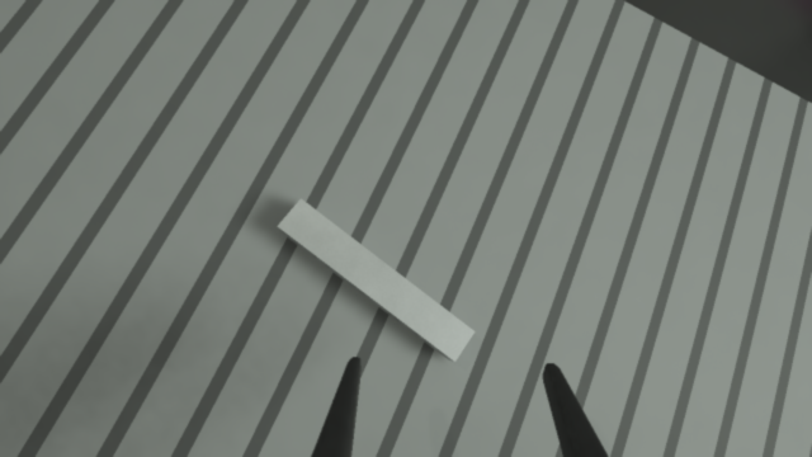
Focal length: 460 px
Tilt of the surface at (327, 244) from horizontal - 0 degrees
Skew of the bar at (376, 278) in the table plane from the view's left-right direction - 36 degrees
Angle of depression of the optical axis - 75 degrees
